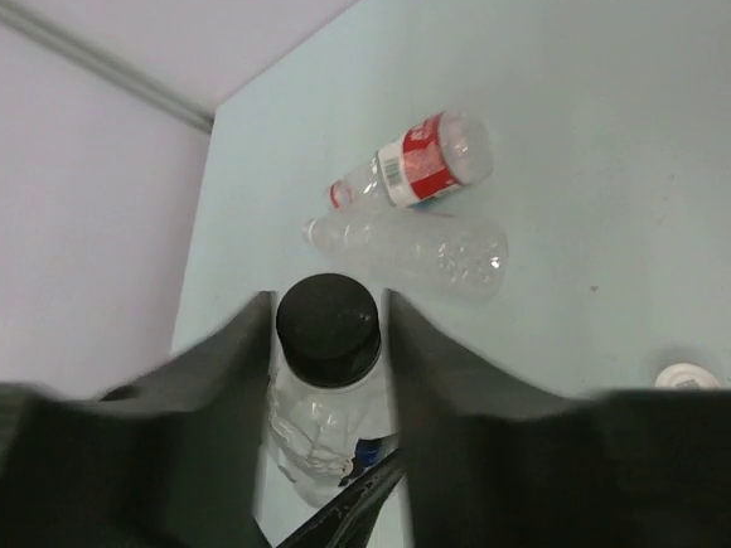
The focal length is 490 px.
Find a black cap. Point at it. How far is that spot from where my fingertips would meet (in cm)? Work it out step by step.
Where the fingertips would meet: at (329, 304), depth ≈ 14.9 cm
Black cap: at (329, 333), depth ≈ 13.0 cm
Ahead = object depth - fingertip depth = 13.0 - 14.9 = -1.9 cm
Right of the fingertips ≈ 0.0 cm
Down from the fingertips ≈ 0.5 cm
Straight-line distance = sqrt(ahead^2 + right^2 + down^2) = sqrt((-1.9)^2 + 0.0^2 + 0.5^2) = 2.0 cm
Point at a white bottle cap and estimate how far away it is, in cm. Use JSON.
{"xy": [682, 374], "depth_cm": 27.3}
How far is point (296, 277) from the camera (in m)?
0.555
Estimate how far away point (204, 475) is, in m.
0.068
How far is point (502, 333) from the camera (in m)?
0.360
